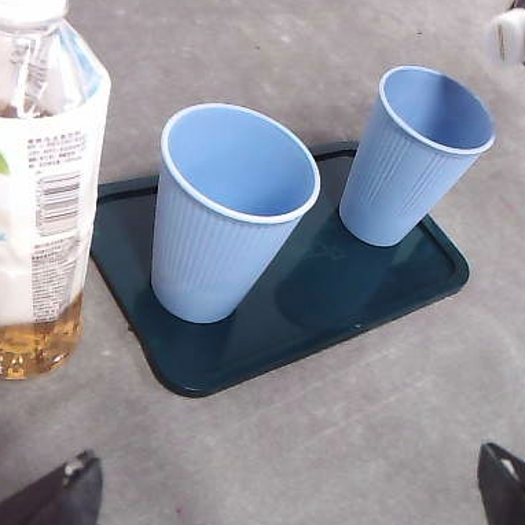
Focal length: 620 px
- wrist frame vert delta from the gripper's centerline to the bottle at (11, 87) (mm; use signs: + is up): +69
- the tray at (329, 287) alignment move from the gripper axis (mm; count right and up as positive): (+25, -64)
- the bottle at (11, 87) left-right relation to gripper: left
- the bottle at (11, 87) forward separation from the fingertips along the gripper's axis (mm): 109
